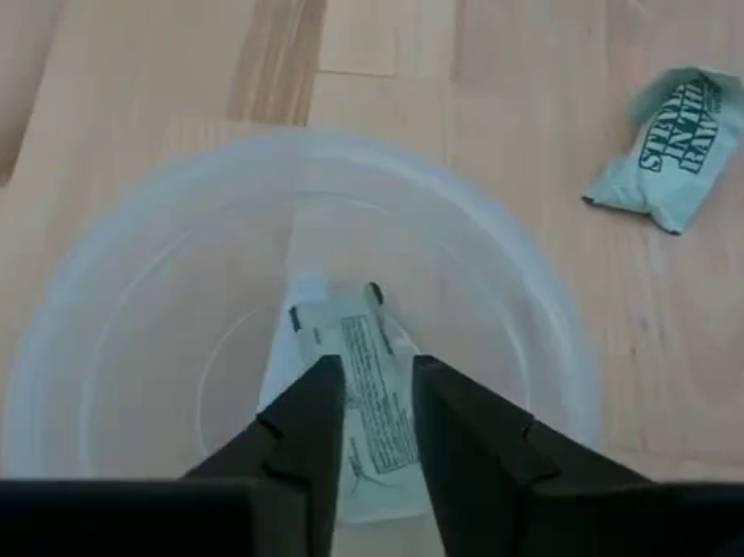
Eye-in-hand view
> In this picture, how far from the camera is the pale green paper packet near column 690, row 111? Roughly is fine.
0.14 metres
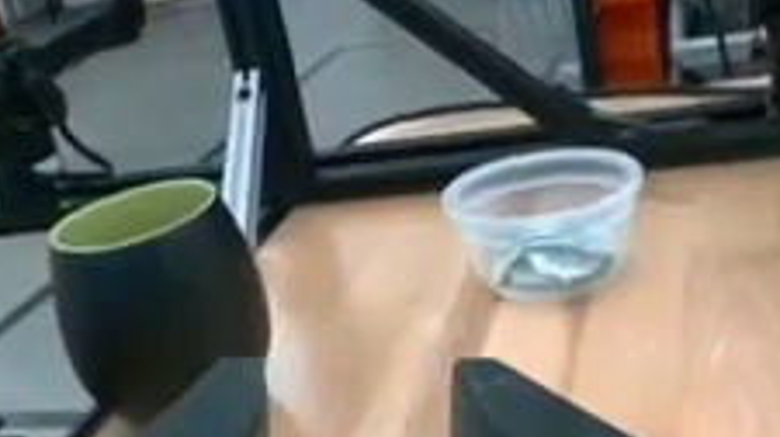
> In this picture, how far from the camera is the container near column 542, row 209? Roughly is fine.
0.64 metres
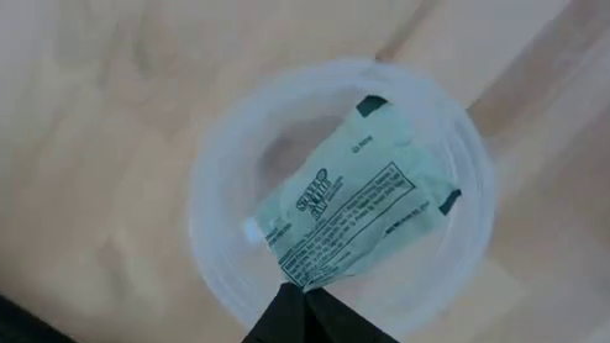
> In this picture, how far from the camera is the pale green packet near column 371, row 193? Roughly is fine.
0.10 metres
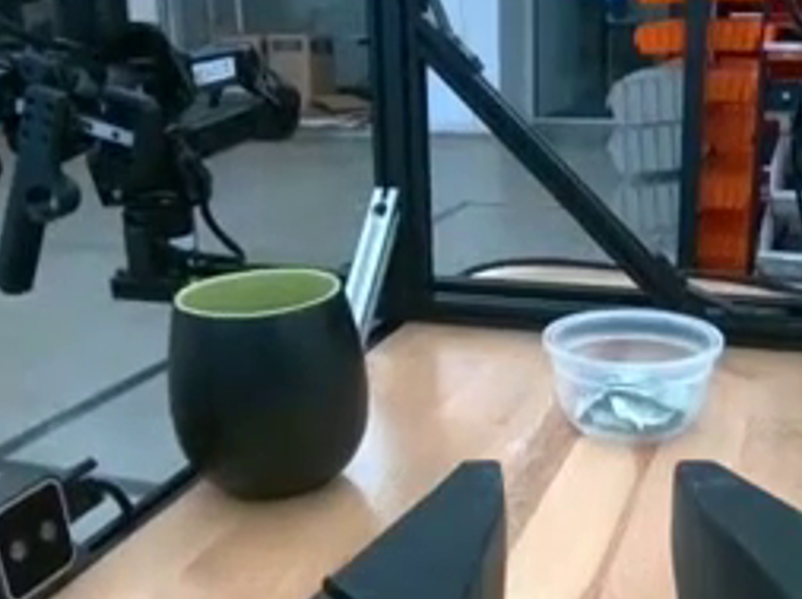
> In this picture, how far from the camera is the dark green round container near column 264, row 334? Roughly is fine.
0.48 metres
